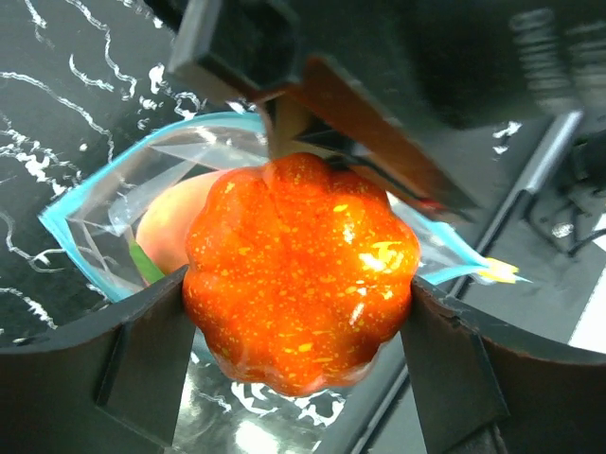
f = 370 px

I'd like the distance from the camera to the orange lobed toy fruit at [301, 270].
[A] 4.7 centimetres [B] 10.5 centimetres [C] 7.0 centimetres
B
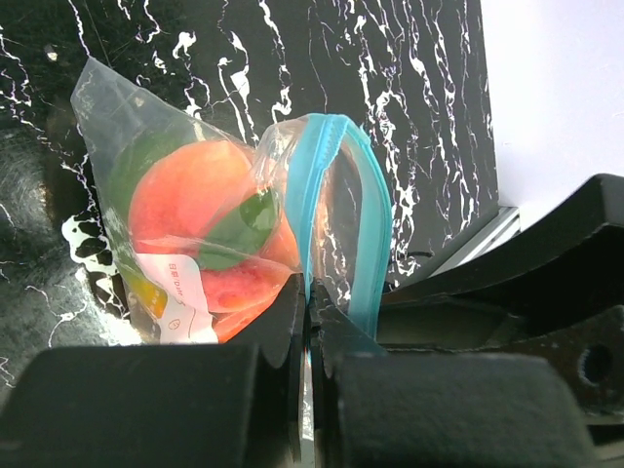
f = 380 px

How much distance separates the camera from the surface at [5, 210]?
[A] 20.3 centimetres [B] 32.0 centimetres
A
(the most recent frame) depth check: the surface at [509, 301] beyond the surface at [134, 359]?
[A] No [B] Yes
B
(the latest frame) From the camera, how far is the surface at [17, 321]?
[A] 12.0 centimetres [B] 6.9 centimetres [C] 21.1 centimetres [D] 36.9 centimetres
C
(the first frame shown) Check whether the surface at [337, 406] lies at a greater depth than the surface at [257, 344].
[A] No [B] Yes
B
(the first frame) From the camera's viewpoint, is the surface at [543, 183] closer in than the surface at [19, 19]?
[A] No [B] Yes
A
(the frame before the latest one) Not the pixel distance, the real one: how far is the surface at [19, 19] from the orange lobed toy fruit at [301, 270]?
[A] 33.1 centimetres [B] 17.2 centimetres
A
